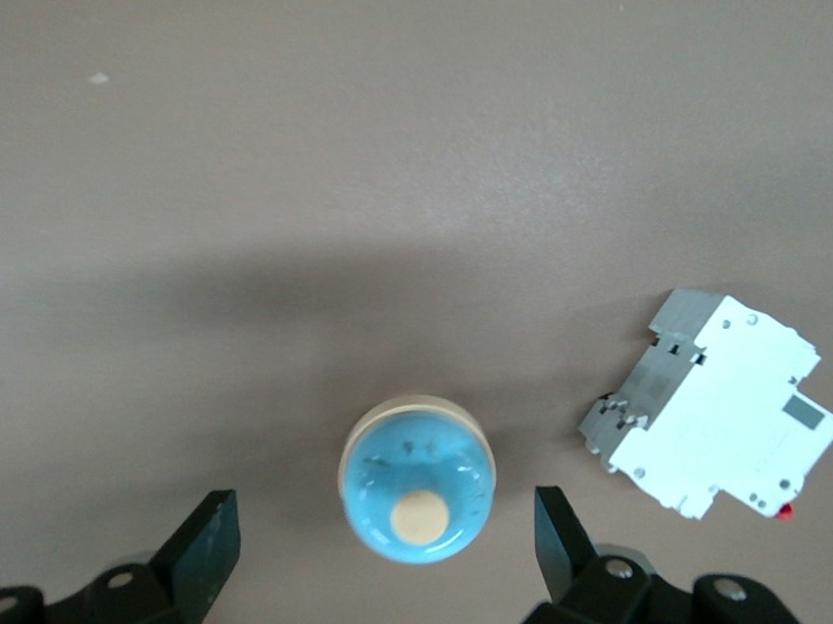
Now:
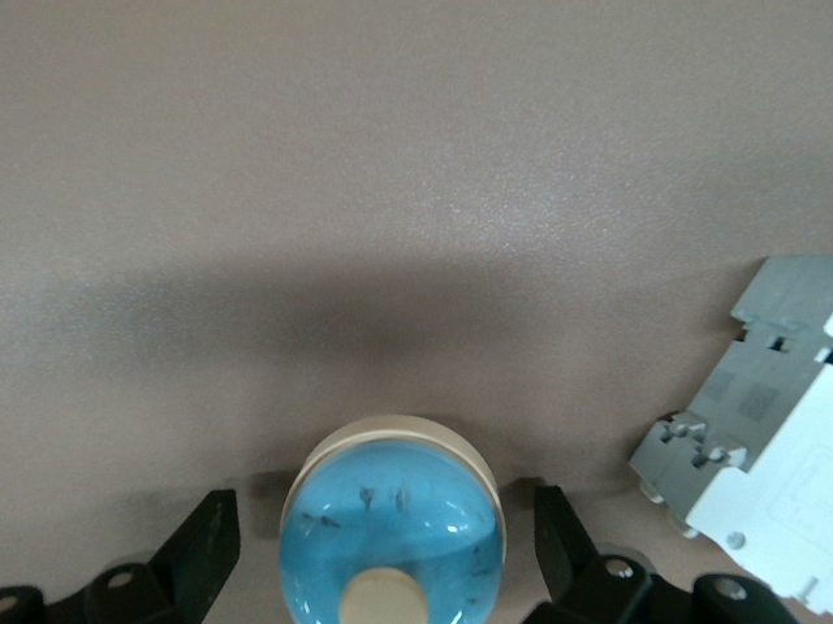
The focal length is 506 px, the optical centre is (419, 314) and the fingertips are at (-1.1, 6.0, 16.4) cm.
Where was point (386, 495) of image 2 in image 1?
[421, 446]
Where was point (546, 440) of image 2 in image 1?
[522, 411]
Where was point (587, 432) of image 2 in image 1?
[550, 406]
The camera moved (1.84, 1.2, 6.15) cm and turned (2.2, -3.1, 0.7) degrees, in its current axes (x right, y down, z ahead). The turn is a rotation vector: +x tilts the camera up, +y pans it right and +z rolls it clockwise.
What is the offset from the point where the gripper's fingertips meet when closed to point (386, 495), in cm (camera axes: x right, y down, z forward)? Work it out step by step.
In image 1: (421, 446)
Lens distortion: small
Without the rotation = (421, 446) rotated by (-2.2, 3.1, -0.7) degrees = (450, 467)
Shift in x = 450 − 386 = 64 px
Pixels from centre = 450 − 419 = 31 px
Depth = (focal length × move right − pixels from centre × move ahead) ÷ shift = (506 × 1.84 − 31 × 6.15) ÷ 64 = (931.04 − 190.65) ÷ 64 = 740.39 ÷ 64 = 11.6 cm
Right of the camera = (x − centre x) × depth ÷ focal length = (386 − 419) × 11.6 ÷ 506 = -0.8 cm
Down from the camera = (y − centre y) × depth ÷ focal length = (495 − 314) × 11.6 ÷ 506 = 4.1 cm
From the fingertips = (right, down, depth) − fingertips = (-0.8, 4.1, 11.6) − (-1.1, 6.0, 16.4) = (0.3, -1.9, -4.8) cm
If I closed now, would that point be between the fingertips? no
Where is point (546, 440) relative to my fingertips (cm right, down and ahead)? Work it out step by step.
In image 1: (522, 411)
Lens distortion: small
Without the rotation = (522, 411) rotated by (-2.2, 3.1, -0.7) degrees = (553, 431)
Shift in y = 431 − 440 = -9 px, too small to triangulate
Estimated depth ≈ 14.6 cm
Right of the camera = (x − centre x) × depth ÷ focal length = (546 − 419) × 14.6 ÷ 506 = 3.7 cm
Down from the camera = (y − centre y) × depth ÷ focal length = (440 − 314) × 14.6 ÷ 506 = 3.6 cm
From the fingertips = (right, down, depth) − fingertips = (3.7, 3.6, 14.6) − (-1.1, 6.0, 16.4) = (4.8, -2.4, -1.8) cm
If I closed now, would that point be between the fingertips? no
